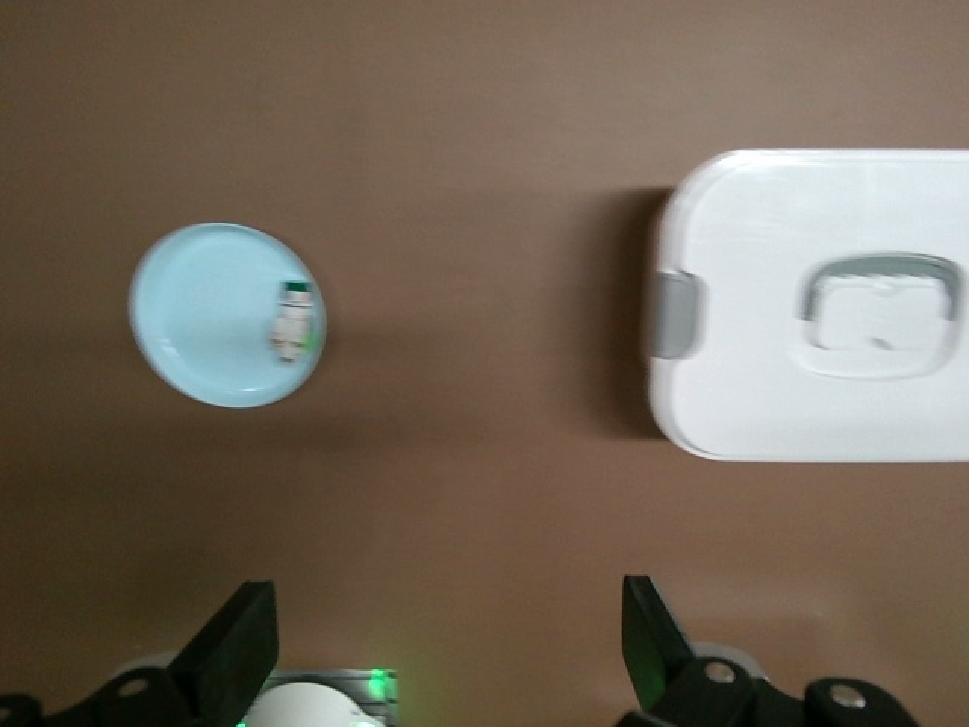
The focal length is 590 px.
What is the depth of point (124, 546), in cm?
65.7
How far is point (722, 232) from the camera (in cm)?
42.8
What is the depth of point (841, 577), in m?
0.673
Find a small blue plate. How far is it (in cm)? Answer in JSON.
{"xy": [203, 306], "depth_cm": 58.7}
